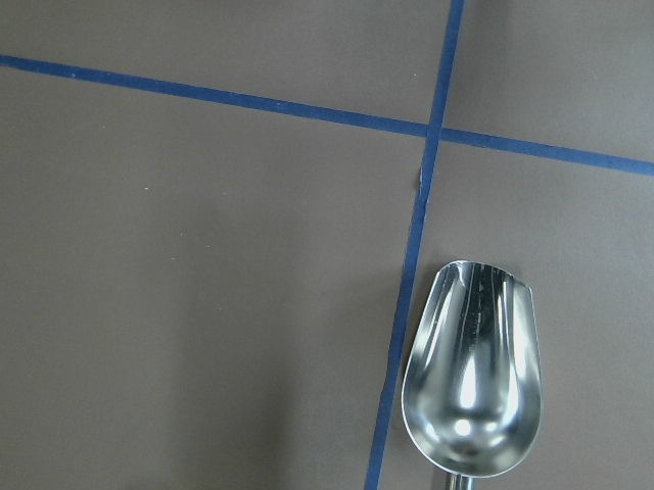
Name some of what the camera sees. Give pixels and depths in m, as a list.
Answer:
- metal scoop (470, 373): 0.347 m

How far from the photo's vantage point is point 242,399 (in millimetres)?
369

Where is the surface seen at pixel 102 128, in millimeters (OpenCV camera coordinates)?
(-178, -91, 372)

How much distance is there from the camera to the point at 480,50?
36.5 centimetres

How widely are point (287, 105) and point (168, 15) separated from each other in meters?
0.118

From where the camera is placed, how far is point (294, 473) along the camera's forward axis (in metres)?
0.368

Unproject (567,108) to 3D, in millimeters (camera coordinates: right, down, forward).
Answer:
(184, -104, 364)

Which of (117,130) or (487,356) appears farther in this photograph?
(117,130)

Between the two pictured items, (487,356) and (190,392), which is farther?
(190,392)

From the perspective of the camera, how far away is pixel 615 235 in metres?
0.363

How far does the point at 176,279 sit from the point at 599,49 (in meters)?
0.373

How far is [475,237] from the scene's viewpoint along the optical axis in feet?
1.197

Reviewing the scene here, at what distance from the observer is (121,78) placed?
37.2 cm

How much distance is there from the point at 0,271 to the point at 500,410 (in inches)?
15.70

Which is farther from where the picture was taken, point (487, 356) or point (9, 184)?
point (9, 184)

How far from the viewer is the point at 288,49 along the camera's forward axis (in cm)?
36.9

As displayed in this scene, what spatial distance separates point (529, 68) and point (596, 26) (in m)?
0.061

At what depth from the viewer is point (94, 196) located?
0.372 meters
